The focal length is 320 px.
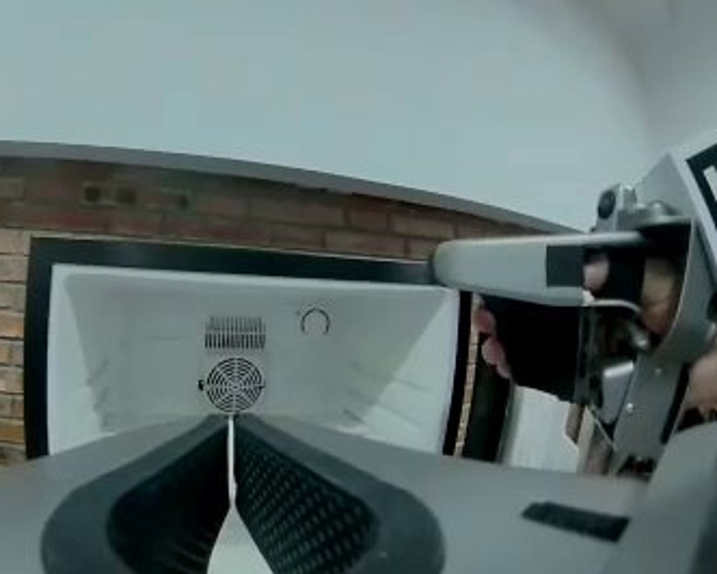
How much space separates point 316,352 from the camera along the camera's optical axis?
0.493 metres

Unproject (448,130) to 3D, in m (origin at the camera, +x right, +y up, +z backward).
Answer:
(0.230, 0.361, -0.765)

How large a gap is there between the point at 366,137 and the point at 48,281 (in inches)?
24.16

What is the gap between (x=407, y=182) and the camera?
0.693 meters

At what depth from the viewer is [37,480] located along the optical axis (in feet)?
0.143

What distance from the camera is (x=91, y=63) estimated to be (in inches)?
13.76

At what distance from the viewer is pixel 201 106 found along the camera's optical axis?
46.2 centimetres

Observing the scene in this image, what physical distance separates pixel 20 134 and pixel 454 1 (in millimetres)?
1181

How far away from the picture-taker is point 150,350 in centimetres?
37.5

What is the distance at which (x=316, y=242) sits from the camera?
28.56 inches

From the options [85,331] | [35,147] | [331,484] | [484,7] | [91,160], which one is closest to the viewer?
[331,484]

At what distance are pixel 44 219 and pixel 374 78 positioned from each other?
2.486 ft

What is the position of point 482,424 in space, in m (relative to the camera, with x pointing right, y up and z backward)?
(0.129, -0.135, -0.333)

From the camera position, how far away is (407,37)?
28.00 inches

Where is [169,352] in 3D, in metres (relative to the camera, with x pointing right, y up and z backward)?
(-0.249, -0.097, -0.388)

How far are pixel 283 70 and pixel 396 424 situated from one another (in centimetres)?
62.1

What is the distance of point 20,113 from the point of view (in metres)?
0.289

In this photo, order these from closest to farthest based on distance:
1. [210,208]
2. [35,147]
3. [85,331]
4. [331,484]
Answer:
[331,484] → [85,331] → [35,147] → [210,208]

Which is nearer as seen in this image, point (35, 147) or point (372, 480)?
point (372, 480)

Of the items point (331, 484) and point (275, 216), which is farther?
point (275, 216)

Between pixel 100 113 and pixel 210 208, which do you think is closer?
pixel 100 113

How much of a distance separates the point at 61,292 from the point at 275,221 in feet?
1.720
